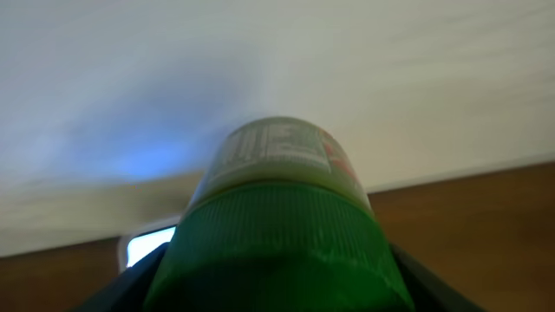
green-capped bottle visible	True
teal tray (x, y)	Not found
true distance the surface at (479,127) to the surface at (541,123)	2 inches
